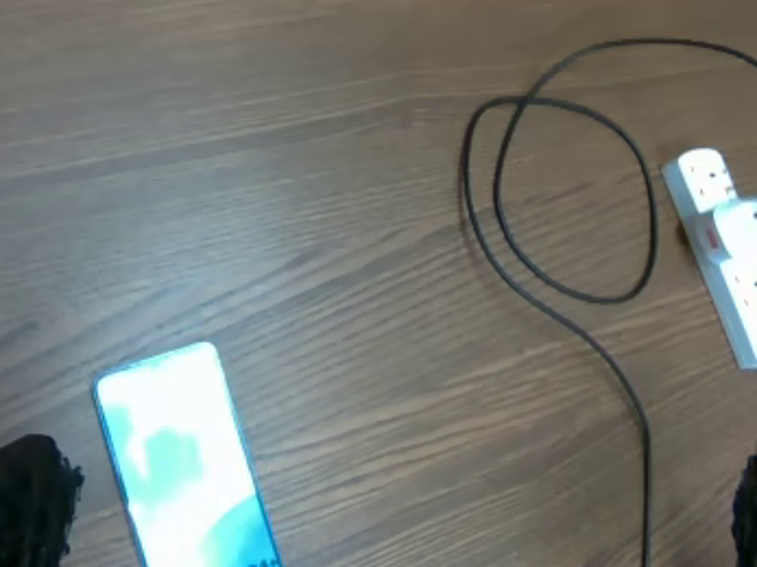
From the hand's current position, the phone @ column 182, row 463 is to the left.
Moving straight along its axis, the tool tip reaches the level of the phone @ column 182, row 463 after 26 centimeters.
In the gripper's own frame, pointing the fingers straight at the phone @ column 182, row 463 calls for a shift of 14 centimeters left and 25 centimeters down.
